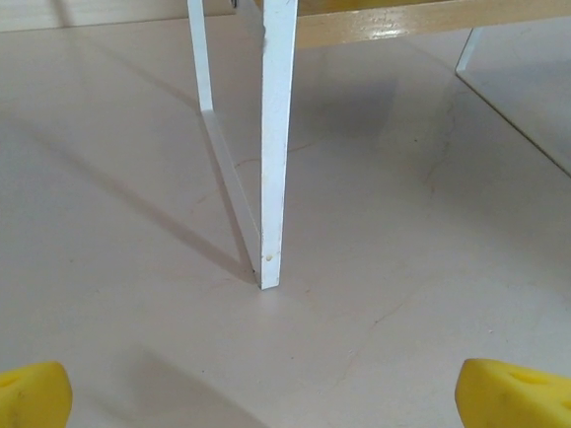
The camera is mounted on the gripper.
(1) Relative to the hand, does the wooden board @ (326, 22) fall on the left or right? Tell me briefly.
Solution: Pretty sure it's right.
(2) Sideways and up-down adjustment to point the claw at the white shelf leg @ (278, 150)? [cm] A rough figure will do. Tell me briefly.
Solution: Move the gripper 1 centimeter to the right and 3 centimeters up.
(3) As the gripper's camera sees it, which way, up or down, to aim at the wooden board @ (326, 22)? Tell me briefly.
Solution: Up, as the camera sees it.
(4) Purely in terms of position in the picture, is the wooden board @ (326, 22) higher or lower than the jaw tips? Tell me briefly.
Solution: The wooden board @ (326, 22) is higher in the picture.
